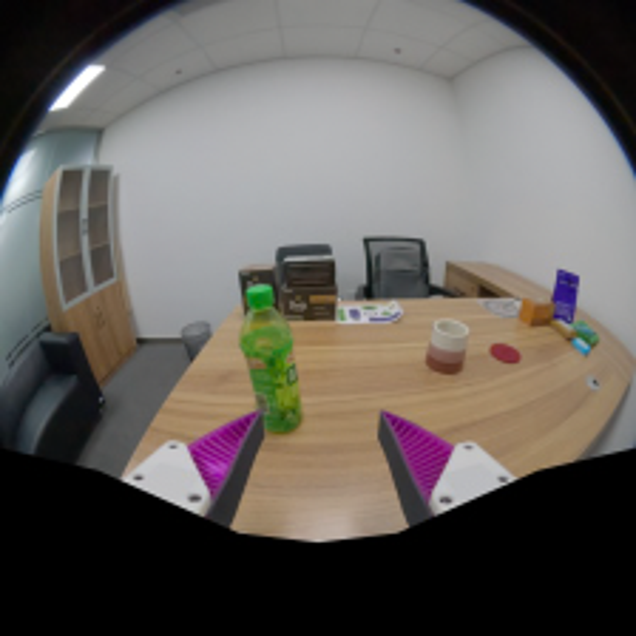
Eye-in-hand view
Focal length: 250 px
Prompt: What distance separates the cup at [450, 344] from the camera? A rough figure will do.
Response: 39 cm

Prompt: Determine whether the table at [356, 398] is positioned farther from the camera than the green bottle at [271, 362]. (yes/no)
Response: yes

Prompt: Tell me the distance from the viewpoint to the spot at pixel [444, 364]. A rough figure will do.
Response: 41 cm

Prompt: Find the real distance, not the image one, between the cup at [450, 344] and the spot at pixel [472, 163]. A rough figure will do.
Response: 199 cm

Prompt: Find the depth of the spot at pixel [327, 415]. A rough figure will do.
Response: 35 cm

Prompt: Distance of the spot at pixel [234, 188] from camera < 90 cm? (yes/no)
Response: no

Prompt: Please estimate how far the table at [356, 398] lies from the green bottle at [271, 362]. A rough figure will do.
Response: 18 cm

